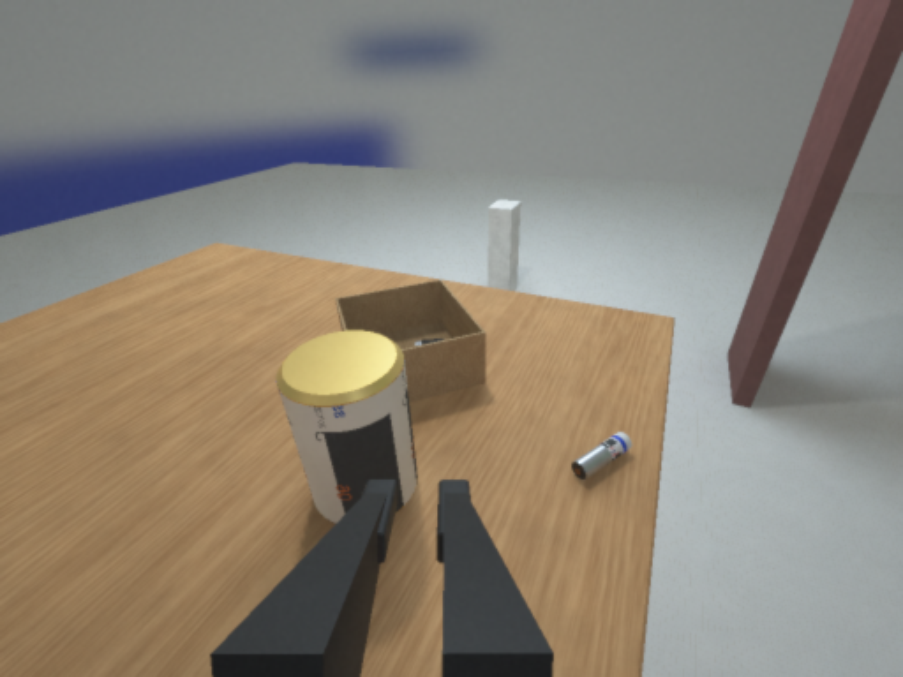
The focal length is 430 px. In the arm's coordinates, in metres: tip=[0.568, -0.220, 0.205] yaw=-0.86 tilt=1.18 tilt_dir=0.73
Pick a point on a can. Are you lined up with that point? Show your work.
Can: at (350, 416)
Spot straight below the gripper: (437, 652)
Error right in the picture ≈ -0.044 m
Error up in the picture ≈ 0.072 m
Picture right, in the arm's axes = (cos(yaw), sin(yaw)) = (cos(-0.86), sin(-0.86)) = (0.652, -0.758)
Picture up, in the arm's axes = (-sin(yaw), cos(yaw)) = (0.758, 0.652)
Move = error right × picture right + error up × picture up = -0.044 × (0.652, -0.758) + 0.072 × (0.758, 0.652) = (0.026, 0.080) m
Target = tip + move = (0.568, -0.220) + (0.026, 0.080) = (0.594, -0.140) m
Distance to move = √(0.026² + 0.080²) = 0.084 m
Lined up (within 0.02 m)? 0.084 ≥ 0.02, so no
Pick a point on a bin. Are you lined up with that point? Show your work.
Bin: at (418, 325)
Spot straight below the gripper: (437, 652)
Error right in the picture ≈ -0.028 m
Error up in the picture ≈ 0.328 m
Picture right, in the arm's axes = (cos(yaw), sin(yaw)) = (cos(-0.86), sin(-0.86)) = (0.652, -0.758)
Picture up, in the arm's axes = (-sin(yaw), cos(yaw)) = (0.758, 0.652)
Move = error right × picture right + error up × picture up = -0.028 × (0.652, -0.758) + 0.328 × (0.758, 0.652) = (0.230, 0.235) m
Target = tip + move = (0.568, -0.220) + (0.230, 0.235) = (0.798, 0.015) m
Distance to move = √(0.230² + 0.235²) = 0.329 m
Lined up (within 0.02 m)? 0.329 ≥ 0.02, so no
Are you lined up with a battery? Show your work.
Battery: at (600, 455)
Spot straight below the gripper: (437, 652)
Error right in the picture ≈ 0.115 m
Error up in the picture ≈ 0.115 m
Picture right, in the arm's axes = (cos(yaw), sin(yaw)) = (cos(-0.86), sin(-0.86)) = (0.652, -0.758)
Picture up, in the arm's axes = (-sin(yaw), cos(yaw)) = (0.758, 0.652)
Move = error right × picture right + error up × picture up = 0.115 × (0.652, -0.758) + 0.115 × (0.758, 0.652) = (0.162, -0.012) m
Target = tip + move = (0.568, -0.220) + (0.162, -0.012) = (0.730, -0.232) m
Distance to move = √(0.162² + (-0.012)²) = 0.162 m
Lined up (within 0.02 m)? 0.162 ≥ 0.02, so no
